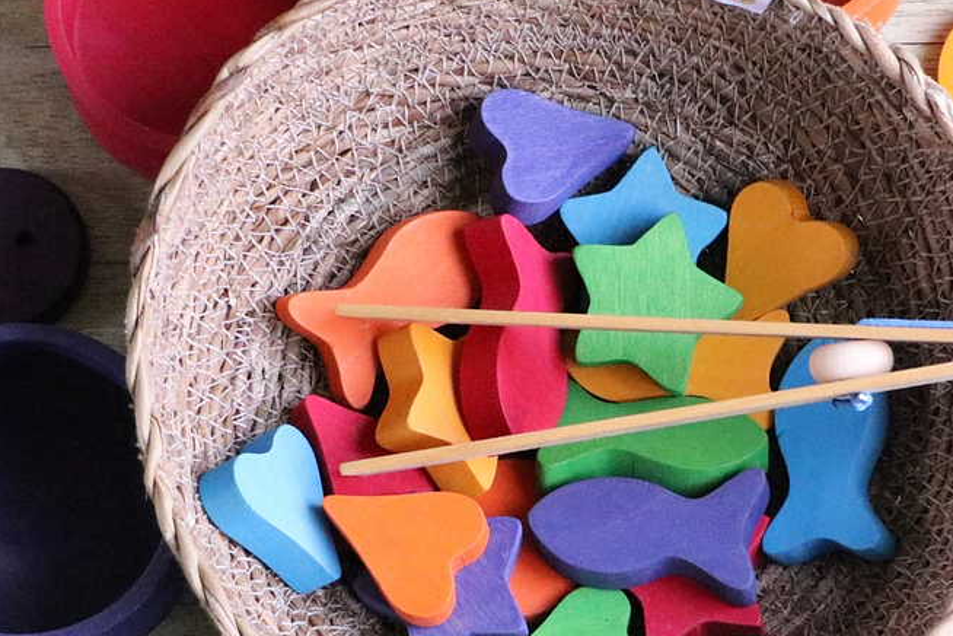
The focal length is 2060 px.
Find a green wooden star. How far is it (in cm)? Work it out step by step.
Pixel: (649, 296)
Opposite edges: (646, 231), (656, 382)
Span in pixels = sqrt((656 - 646)^2 + (382 - 231)^2) = 151 px
Real span: about 4.2 cm
Depth = focal length * real span / span in pixels = 2060 * 4.2 / 151 = 57.3 cm
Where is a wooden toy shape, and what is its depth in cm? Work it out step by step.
Pixel: (653, 534)
Opposite edges: (532, 527), (751, 537)
Span in pixels = sqrt((751 - 532)^2 + (537 - 527)^2) = 219 px
Real span: about 5.9 cm
Depth = focal length * real span / span in pixels = 2060 * 5.9 / 219 = 55.5 cm
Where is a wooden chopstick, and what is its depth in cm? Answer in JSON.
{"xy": [695, 410], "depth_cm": 52.4}
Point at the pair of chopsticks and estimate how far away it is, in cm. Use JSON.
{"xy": [918, 375], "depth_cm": 50.8}
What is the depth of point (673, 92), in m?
0.602
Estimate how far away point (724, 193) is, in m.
0.615
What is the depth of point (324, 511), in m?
0.560
